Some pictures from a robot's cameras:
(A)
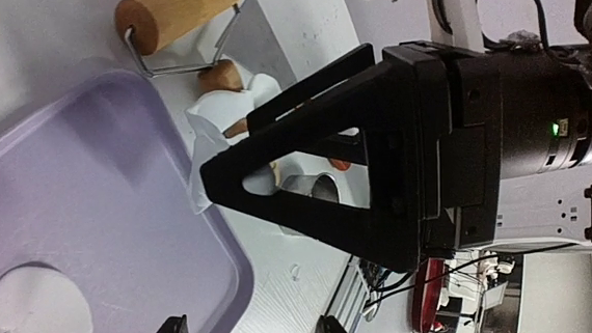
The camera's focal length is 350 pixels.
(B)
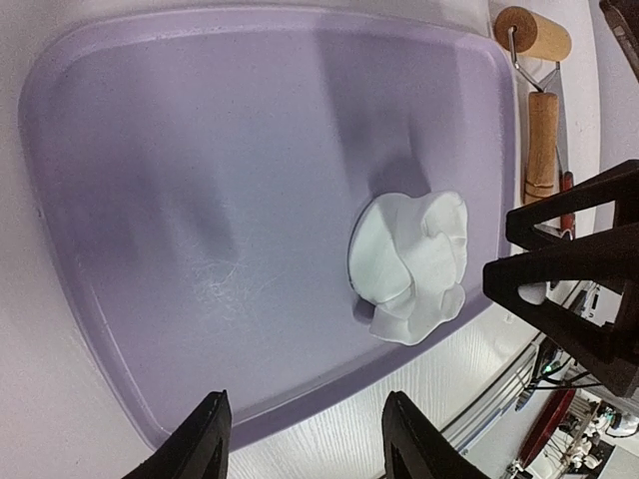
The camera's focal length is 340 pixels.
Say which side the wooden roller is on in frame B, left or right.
right

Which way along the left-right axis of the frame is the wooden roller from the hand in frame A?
left

